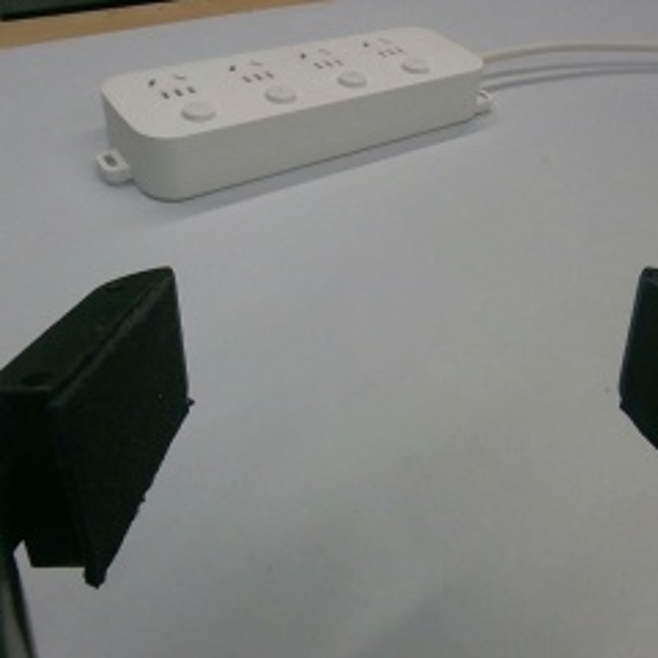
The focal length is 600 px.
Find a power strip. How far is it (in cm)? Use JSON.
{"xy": [217, 122], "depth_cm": 26.0}
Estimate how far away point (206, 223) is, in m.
0.262
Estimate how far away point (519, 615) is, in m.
0.157
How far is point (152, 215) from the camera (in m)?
0.263
